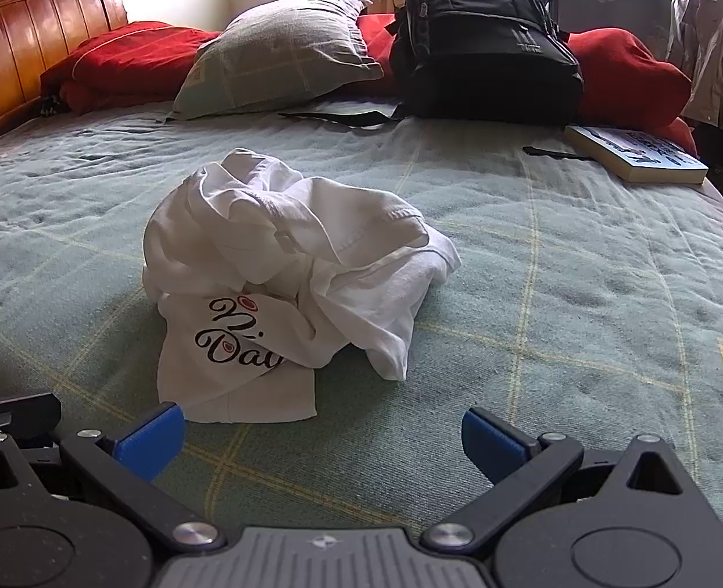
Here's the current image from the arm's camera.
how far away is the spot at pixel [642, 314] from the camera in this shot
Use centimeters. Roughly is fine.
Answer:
33 centimeters
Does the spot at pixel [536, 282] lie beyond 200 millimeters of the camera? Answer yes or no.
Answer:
Yes
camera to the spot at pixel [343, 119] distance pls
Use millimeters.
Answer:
693 millimeters
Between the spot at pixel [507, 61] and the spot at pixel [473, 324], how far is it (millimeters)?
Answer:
506 millimeters
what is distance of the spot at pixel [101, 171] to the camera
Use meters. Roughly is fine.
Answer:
0.58 meters
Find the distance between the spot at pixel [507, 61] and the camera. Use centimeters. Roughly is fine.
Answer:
59 centimeters
